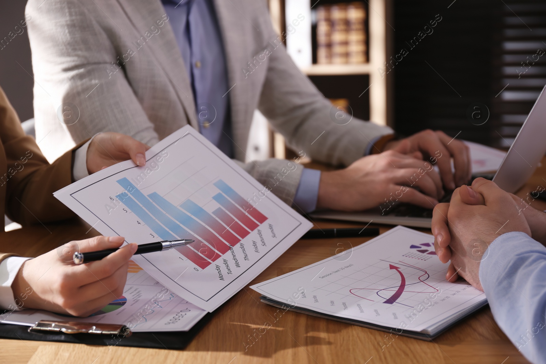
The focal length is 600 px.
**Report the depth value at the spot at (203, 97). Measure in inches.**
51.2 in.

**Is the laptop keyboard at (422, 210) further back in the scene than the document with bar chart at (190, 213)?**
Yes.

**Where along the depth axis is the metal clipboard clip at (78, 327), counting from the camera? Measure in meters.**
Somewhere near 0.596 m.

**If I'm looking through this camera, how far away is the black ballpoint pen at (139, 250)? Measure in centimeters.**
Estimated at 62.9 cm.

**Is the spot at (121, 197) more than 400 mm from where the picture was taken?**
Yes.

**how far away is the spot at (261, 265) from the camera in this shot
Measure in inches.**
Somewhere near 28.4 in.

